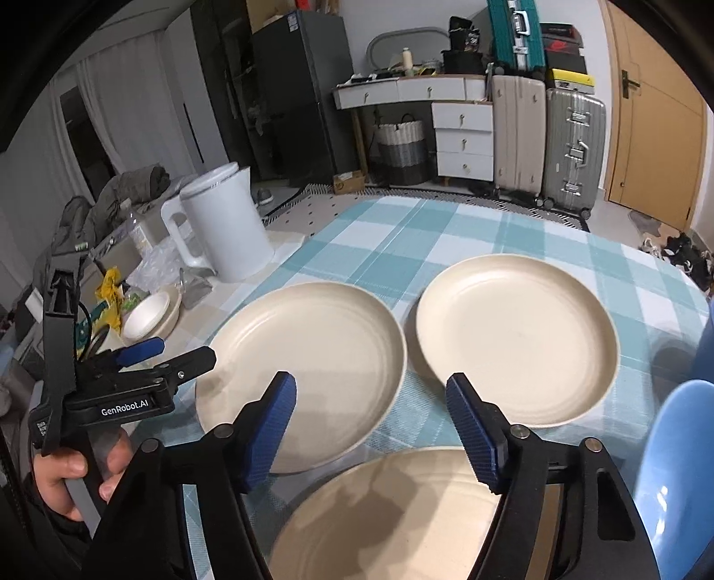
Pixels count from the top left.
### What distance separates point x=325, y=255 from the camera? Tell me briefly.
Roughly 15.2 in.

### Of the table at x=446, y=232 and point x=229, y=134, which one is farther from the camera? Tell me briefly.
Point x=229, y=134 is farther.

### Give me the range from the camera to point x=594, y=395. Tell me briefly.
Around 6.8 in.

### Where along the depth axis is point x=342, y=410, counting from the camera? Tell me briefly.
8.2 in or so.

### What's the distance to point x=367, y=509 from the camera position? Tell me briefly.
That's 6.0 in.

